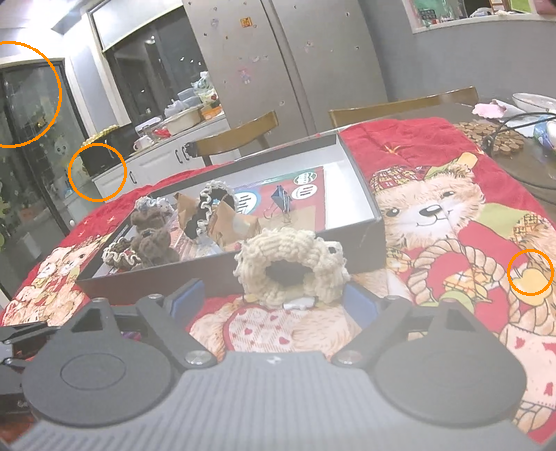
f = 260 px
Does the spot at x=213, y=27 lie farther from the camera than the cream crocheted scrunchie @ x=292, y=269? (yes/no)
Yes

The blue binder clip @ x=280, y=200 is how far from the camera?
261 millimeters

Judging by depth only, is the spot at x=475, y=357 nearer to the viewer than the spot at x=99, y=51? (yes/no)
Yes

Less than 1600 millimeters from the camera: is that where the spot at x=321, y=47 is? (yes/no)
Yes

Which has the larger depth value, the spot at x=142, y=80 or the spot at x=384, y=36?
The spot at x=142, y=80

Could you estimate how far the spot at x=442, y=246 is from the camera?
162 millimeters

